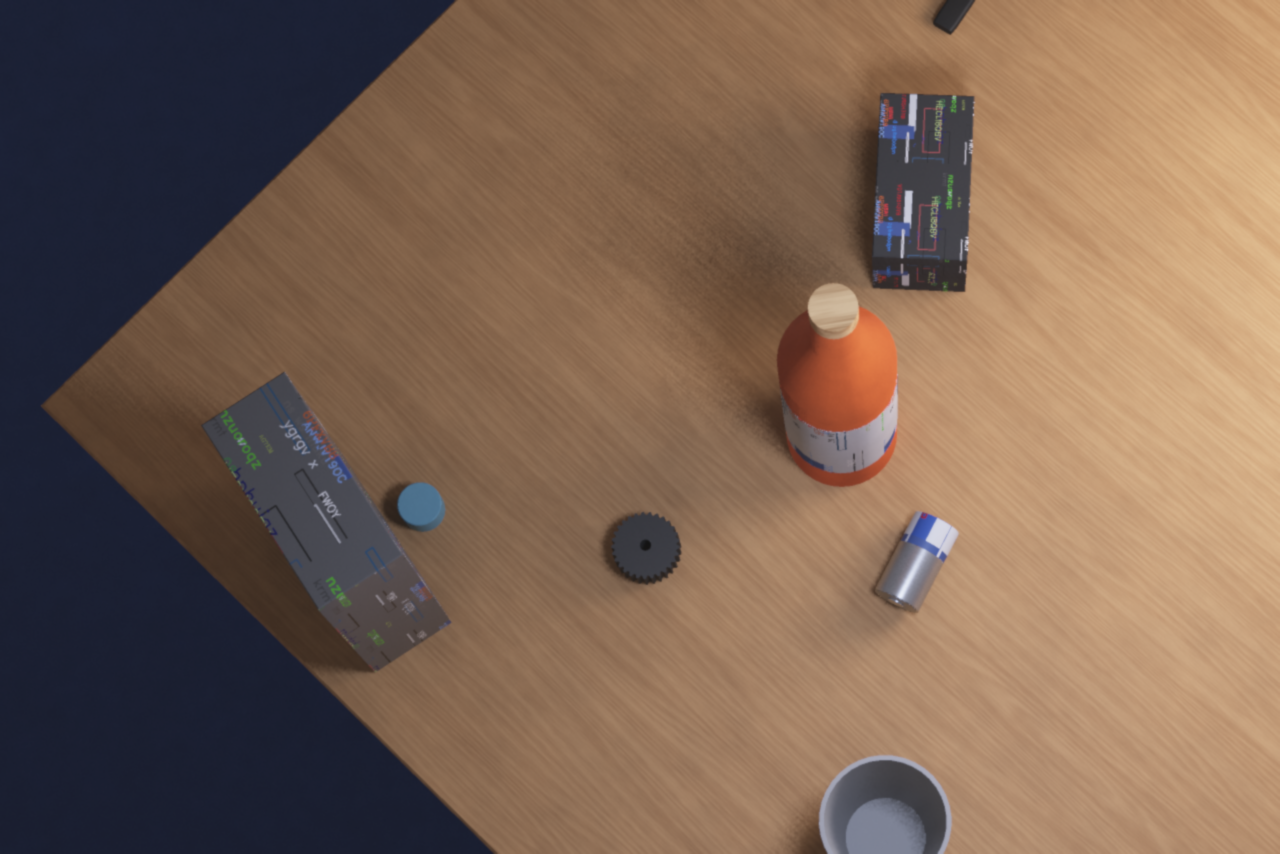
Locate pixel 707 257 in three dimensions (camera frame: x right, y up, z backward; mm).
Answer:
(47, 119, -2199)

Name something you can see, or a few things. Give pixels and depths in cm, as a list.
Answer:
- box [325,523]: 194.4 cm

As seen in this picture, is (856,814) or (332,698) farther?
(332,698)

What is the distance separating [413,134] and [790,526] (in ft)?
1.30

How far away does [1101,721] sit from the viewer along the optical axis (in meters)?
2.10

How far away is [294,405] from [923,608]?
0.46 meters

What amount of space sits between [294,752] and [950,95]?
1085mm

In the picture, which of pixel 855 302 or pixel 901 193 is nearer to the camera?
pixel 855 302

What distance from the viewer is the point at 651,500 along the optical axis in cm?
215.8

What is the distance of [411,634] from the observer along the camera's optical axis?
6.927ft

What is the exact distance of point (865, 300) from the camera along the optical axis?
2182 mm

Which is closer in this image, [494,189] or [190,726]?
[494,189]

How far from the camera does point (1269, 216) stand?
7.133 feet

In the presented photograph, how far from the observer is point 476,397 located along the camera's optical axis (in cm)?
218.7

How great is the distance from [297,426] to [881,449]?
39.9 cm

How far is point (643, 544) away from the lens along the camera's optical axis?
7.029ft

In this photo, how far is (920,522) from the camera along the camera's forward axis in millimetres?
2108

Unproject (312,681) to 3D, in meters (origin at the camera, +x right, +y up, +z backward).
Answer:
(-0.307, -0.238, -2.935)
